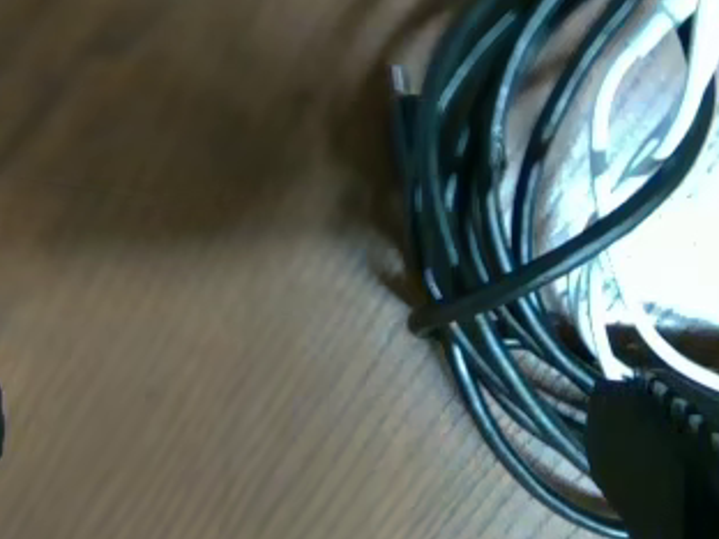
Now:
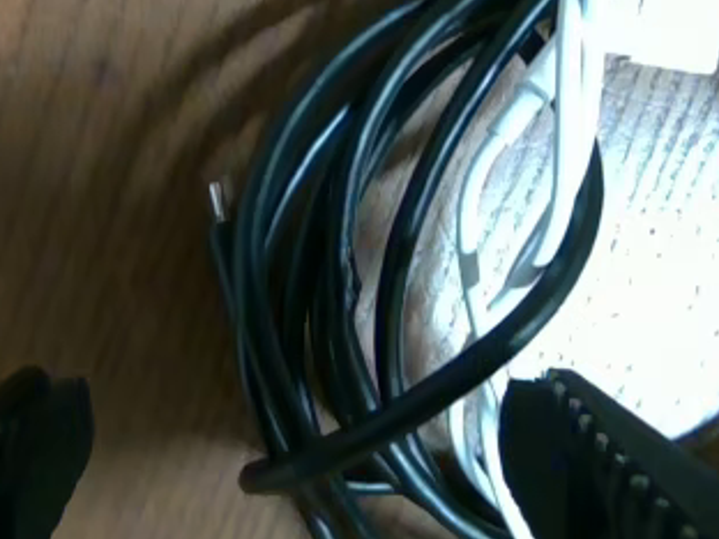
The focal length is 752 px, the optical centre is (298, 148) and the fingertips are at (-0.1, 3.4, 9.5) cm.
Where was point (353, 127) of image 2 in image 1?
[516, 30]
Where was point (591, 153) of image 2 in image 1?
[712, 72]
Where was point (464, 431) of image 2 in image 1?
[576, 289]
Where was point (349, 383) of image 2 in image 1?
[489, 244]
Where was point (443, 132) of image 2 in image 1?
[586, 44]
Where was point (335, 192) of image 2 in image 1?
[496, 80]
